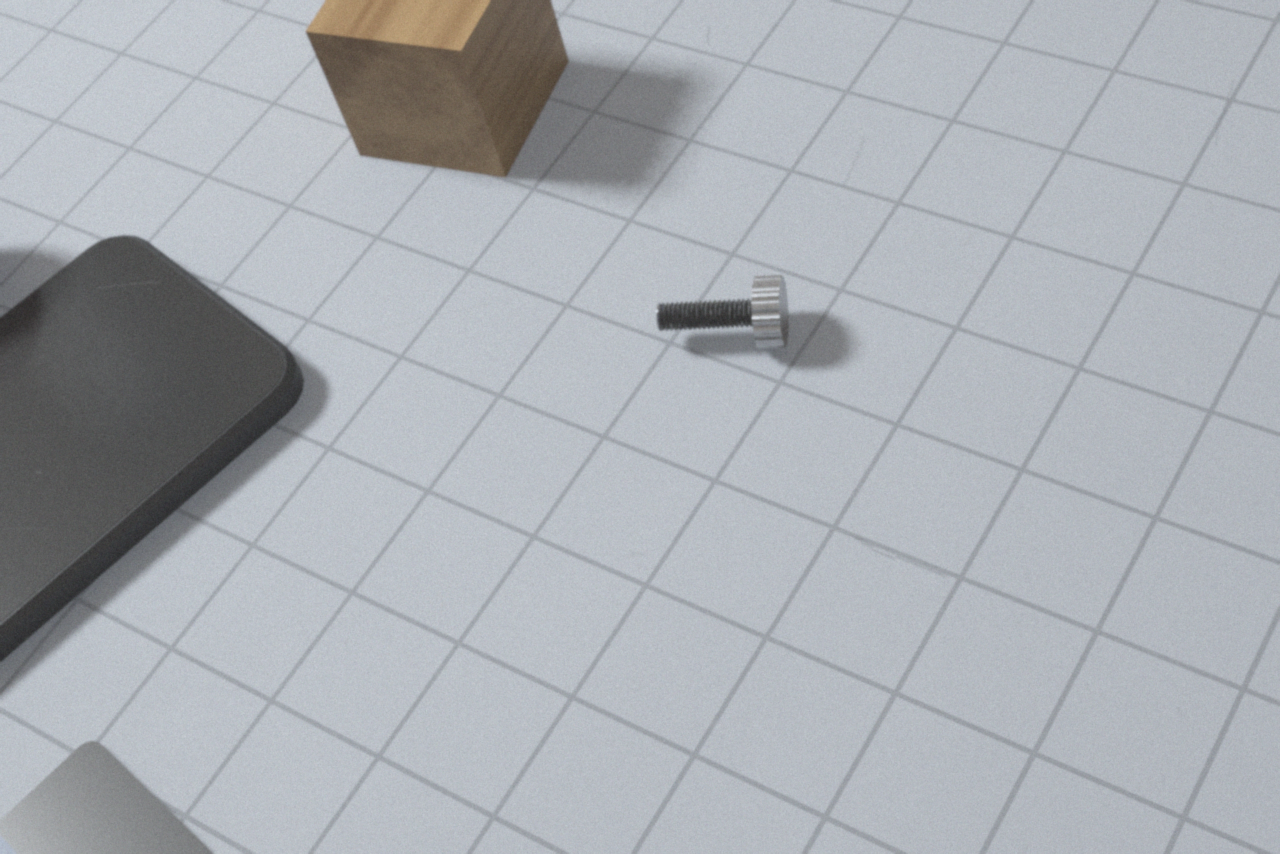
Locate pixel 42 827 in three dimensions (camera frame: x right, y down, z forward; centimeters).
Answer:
(-10.8, 7.3, 33.2)

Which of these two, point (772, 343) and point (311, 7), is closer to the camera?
point (772, 343)

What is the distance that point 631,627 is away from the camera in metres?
0.335

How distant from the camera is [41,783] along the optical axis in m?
0.338

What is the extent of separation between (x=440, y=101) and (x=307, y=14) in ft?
0.265

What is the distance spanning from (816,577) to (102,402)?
0.156m

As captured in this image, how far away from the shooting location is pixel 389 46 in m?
0.388

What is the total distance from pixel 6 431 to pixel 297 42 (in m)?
0.129

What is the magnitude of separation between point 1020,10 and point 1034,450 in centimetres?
12.1

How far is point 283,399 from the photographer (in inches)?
14.83

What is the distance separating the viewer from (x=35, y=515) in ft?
1.204

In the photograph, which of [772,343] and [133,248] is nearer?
[772,343]

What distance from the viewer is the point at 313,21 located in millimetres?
396

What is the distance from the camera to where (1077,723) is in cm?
30.7

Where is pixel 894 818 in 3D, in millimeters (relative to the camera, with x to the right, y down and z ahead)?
(42, 65, 303)

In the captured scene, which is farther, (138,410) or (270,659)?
(138,410)

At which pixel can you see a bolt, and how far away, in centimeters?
(736,313), 36.3 centimeters

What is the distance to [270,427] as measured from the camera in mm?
378
